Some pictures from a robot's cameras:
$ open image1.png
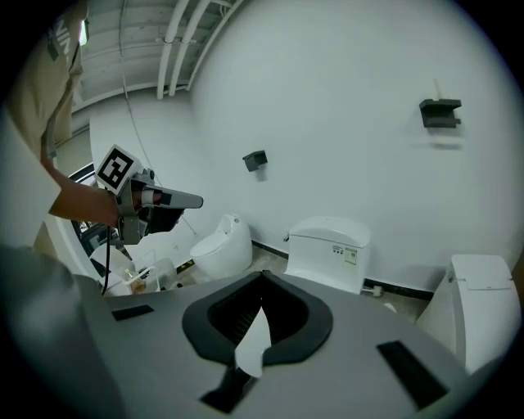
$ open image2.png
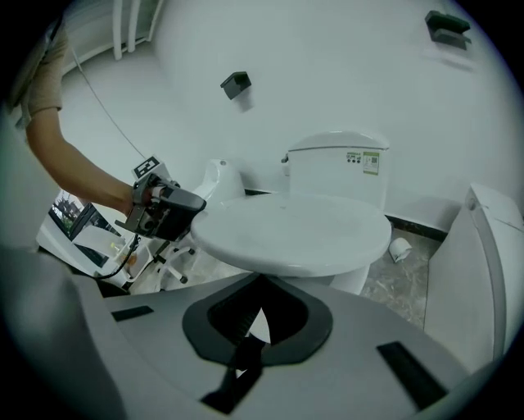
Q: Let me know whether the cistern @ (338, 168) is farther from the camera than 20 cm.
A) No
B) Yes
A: B) Yes
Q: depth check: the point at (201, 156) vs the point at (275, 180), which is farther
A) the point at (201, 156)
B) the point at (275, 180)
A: A) the point at (201, 156)
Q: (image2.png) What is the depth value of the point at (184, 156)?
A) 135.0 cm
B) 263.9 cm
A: A) 135.0 cm
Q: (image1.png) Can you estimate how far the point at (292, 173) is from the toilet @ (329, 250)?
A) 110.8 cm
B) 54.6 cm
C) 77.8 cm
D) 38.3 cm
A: B) 54.6 cm
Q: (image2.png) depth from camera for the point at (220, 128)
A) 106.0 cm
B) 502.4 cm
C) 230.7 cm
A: A) 106.0 cm
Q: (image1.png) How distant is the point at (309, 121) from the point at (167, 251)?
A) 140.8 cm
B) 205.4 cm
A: B) 205.4 cm
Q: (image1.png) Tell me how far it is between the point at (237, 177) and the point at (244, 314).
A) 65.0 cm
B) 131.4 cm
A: B) 131.4 cm
